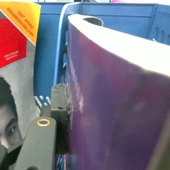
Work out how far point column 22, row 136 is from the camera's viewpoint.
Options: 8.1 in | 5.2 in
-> 8.1 in
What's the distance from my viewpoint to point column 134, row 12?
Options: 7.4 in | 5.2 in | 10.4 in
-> 7.4 in
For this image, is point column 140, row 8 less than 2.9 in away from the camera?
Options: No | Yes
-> No
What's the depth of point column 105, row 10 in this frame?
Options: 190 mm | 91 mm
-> 190 mm
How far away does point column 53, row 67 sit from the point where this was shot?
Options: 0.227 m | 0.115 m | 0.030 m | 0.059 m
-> 0.227 m
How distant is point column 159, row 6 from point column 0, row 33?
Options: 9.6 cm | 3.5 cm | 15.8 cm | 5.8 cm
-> 15.8 cm
